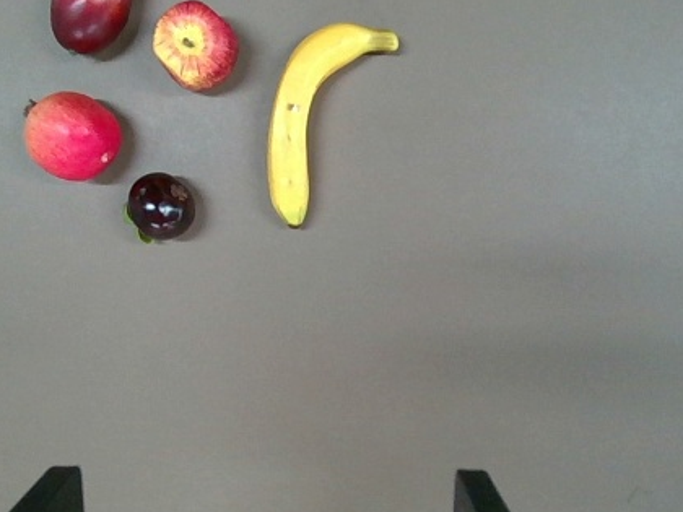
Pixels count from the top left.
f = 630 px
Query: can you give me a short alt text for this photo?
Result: several pieces of fruit sit toward the top left of a plain tabletop, seen from above with gripper tips at the bottom edge.
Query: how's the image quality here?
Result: fairly clear, a bit grainy
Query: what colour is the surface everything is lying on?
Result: it's a plain grey.
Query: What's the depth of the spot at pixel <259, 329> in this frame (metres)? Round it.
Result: 0.61 m
